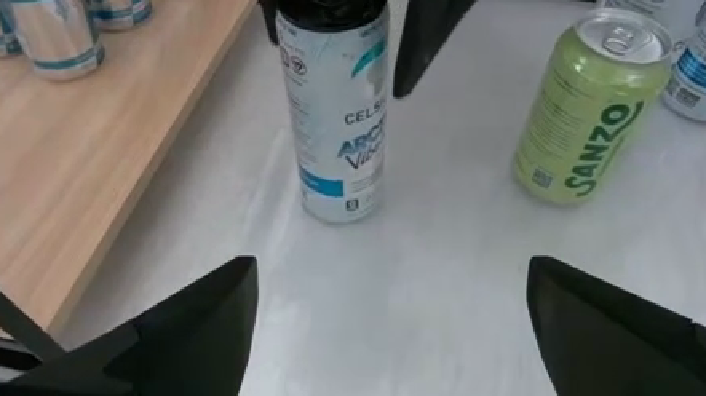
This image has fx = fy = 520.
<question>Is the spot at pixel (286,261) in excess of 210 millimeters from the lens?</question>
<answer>Yes.</answer>
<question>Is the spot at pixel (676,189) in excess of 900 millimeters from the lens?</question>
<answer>No.</answer>
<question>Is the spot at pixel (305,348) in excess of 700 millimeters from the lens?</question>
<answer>No.</answer>
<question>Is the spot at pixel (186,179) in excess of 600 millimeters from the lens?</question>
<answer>No.</answer>
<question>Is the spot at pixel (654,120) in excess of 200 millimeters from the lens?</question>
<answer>Yes.</answer>
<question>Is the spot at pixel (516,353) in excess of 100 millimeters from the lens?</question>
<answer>Yes.</answer>
